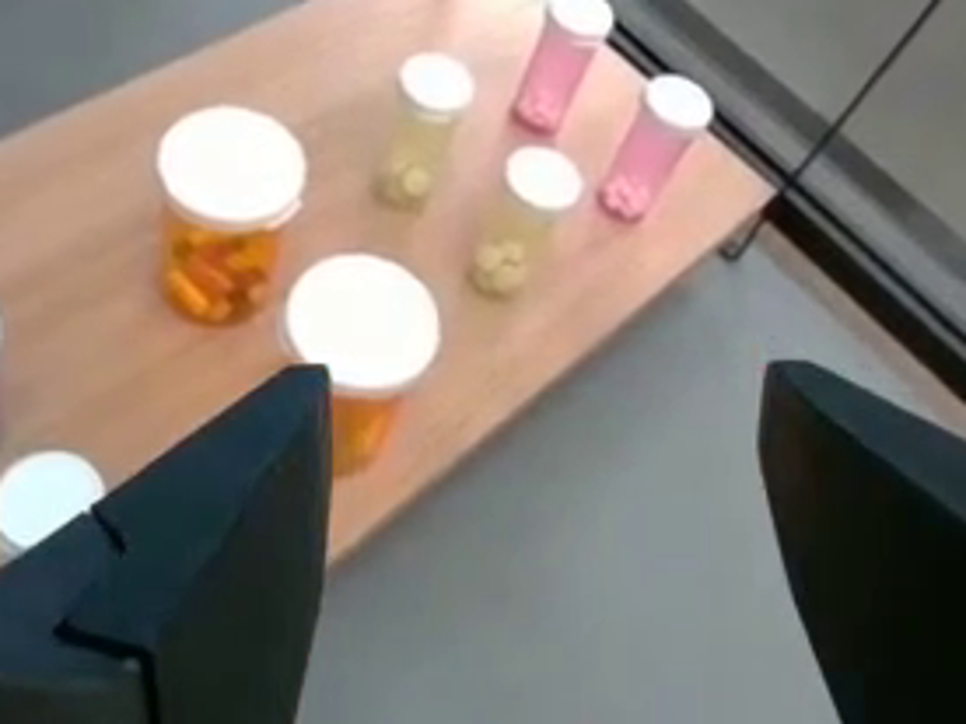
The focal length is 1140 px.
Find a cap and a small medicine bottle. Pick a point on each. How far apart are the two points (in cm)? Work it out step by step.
Cap: at (358, 327), depth ≈ 33.0 cm
Small medicine bottle: at (229, 162), depth ≈ 35.0 cm
Difference across the image ≈ 6.4 cm
Depth difference = 35.0 - 33.0 = 2.0 cm
Total distance = √(difference across the image² + depth difference²) = √(6.4² + 2.0²) = 6.7 cm
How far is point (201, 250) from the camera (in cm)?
36.5
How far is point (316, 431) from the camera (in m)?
0.096
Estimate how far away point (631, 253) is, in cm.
45.9
